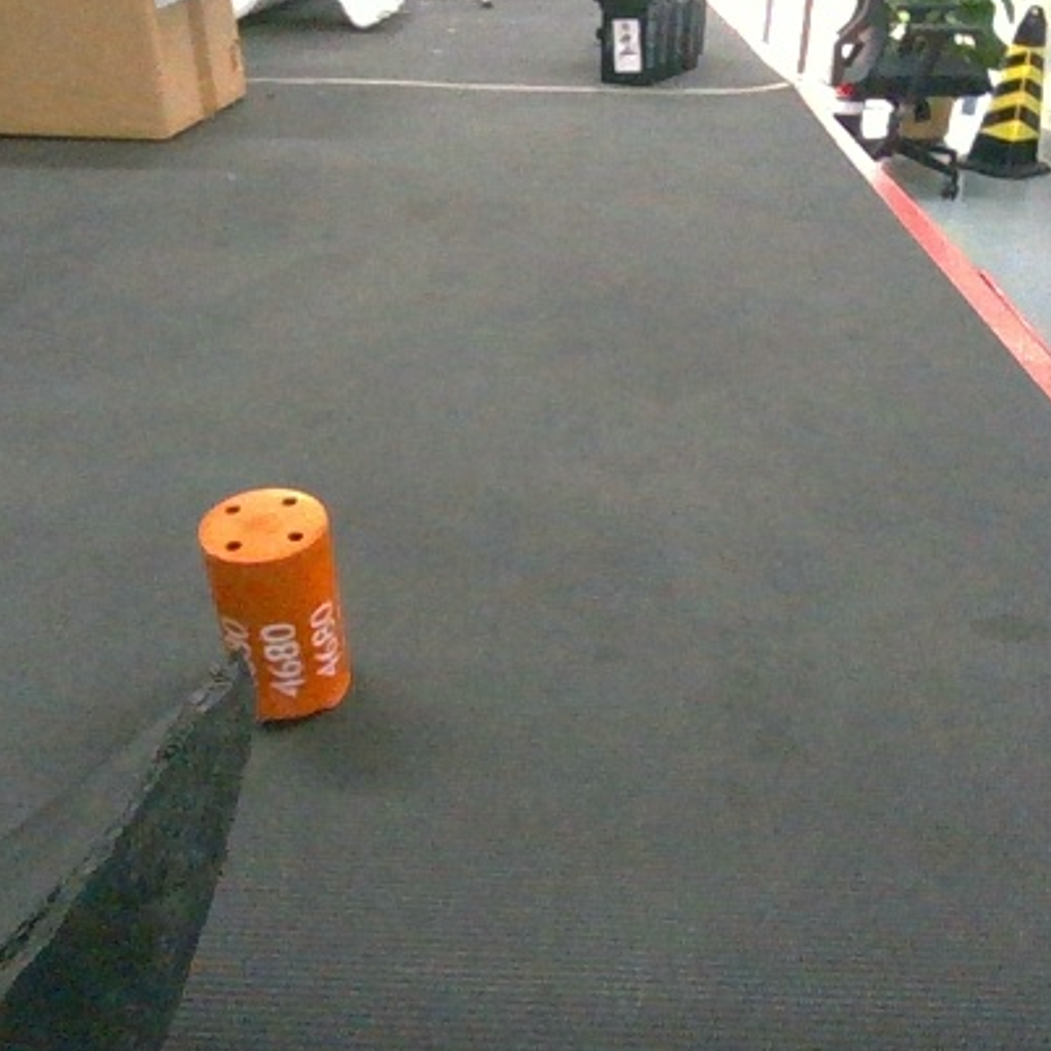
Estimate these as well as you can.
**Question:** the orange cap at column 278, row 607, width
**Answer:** ~1.7 inches

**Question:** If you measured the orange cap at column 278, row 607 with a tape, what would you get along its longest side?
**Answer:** ~3.4 inches

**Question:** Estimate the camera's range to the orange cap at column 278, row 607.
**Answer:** ~14.3 inches

